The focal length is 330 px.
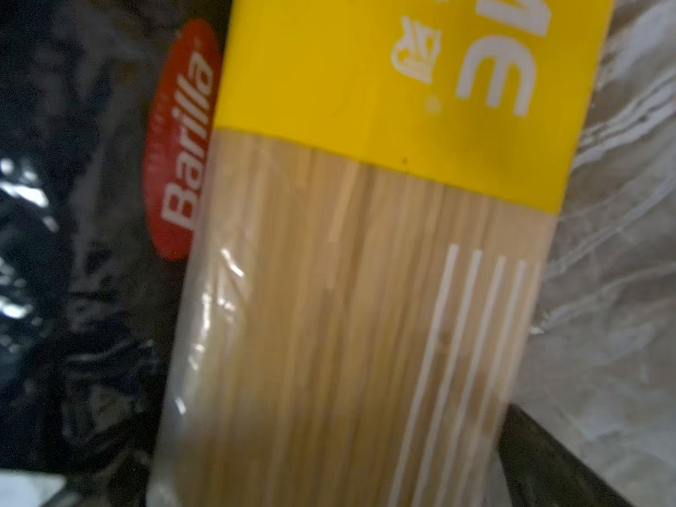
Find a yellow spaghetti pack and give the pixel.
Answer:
(380, 300)

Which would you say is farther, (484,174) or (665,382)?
(665,382)

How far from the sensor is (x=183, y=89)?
56 millimetres

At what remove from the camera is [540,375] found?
0.319 feet

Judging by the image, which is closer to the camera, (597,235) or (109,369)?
(109,369)

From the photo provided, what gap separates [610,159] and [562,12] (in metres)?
0.046

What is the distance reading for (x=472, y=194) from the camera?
0.062 metres

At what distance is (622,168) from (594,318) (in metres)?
0.040

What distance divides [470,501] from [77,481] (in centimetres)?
8.0

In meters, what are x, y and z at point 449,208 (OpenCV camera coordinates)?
(0.021, -0.008, 0.062)

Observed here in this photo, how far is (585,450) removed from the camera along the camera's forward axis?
0.100m

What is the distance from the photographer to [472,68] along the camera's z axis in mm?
58

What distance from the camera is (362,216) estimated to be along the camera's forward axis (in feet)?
0.194

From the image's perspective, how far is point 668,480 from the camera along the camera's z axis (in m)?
0.102

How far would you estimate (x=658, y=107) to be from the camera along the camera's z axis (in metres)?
0.087

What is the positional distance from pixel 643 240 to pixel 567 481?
0.210 feet

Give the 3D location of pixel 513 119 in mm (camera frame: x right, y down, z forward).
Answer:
(33, -24, 61)
